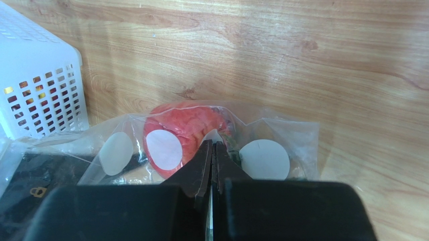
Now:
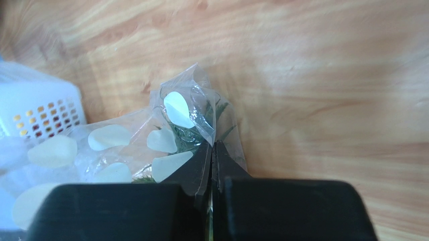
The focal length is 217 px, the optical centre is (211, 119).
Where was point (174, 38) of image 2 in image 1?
[248, 60]
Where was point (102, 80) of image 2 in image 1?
[119, 59]
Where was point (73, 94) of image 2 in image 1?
[74, 61]
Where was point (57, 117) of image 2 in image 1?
[55, 88]
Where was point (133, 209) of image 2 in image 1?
on the gripper
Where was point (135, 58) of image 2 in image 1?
[181, 57]
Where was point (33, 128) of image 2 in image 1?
[27, 102]
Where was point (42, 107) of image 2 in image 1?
[38, 78]
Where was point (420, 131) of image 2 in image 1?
out of view
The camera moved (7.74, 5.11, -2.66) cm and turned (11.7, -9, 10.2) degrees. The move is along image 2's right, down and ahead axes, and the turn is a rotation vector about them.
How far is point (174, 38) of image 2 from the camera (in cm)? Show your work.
Same point in image 1: (248, 60)
Lens distortion: small
Without the rotation = (248, 60) rotated by (-11.7, 9, -10.2) degrees = (275, 96)
Disparity in x = 275 - 174 = 101 px
Pixels from centre = 275 - 211 = 64 px
Depth = (focal length * move right - pixels from centre * move ahead) / disparity = (217 * 7.74 - 64 * (-2.66)) / 101 = (1679.58 - (-170.24)) / 101 = 1849.82 / 101 = 18.3 cm
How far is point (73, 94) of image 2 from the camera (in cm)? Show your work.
Same point in image 1: (74, 61)
Lens distortion: small
Without the rotation = (74, 61) rotated by (-11.7, 9, -10.2) degrees = (116, 129)
Disparity in x = 116 - 73 = 43 px
Pixels from centre = 116 - 211 = -95 px
Depth = (focal length * move right - pixels from centre * move ahead) / disparity = (217 * 7.74 - (-95) * (-2.66)) / 43 = (1679.58 - 252.7) / 43 = 1426.88 / 43 = 33.2 cm
